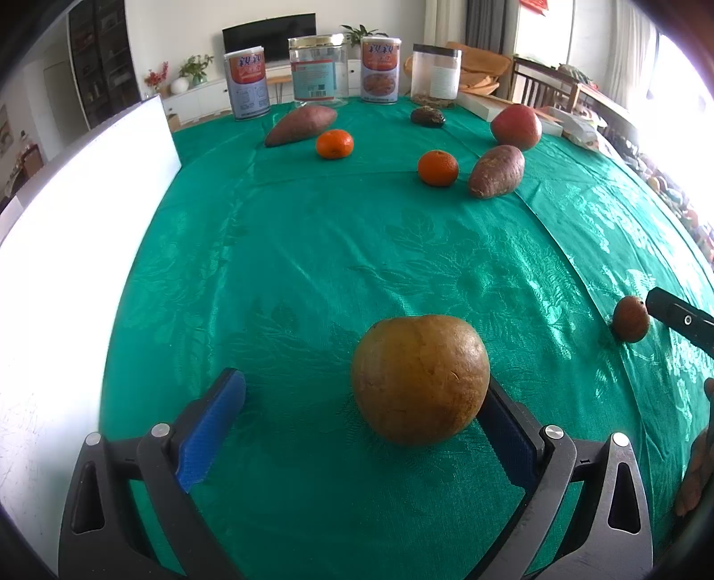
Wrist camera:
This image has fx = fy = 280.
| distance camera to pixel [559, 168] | 26.8 cm |
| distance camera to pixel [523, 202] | 20.5 cm |
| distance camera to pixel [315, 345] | 12.7 cm |
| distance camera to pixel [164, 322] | 13.4 cm |
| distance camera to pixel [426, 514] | 8.0 cm |
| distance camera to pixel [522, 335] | 12.8 cm |
